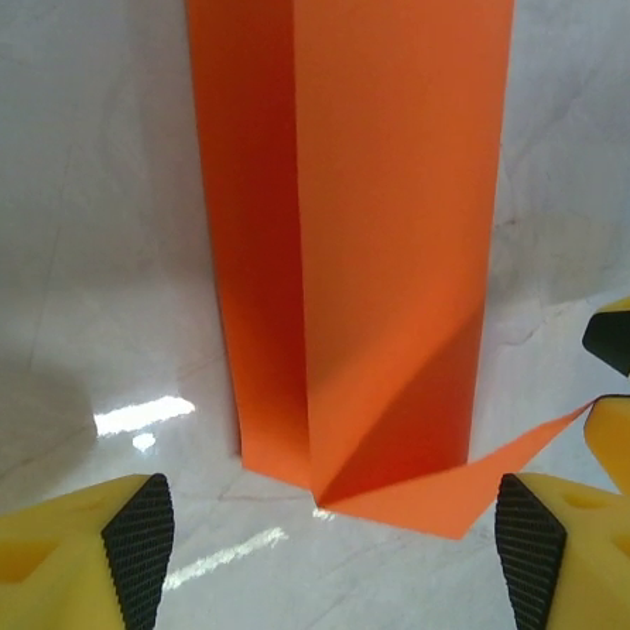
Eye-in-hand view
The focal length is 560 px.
Projected onto the approach axis, the distance from the fingertips to the orange paper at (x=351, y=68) comes to 4.5 cm.
To face the orange paper head-on, the hand should translate 0.4 cm to the right and 6.4 cm up.
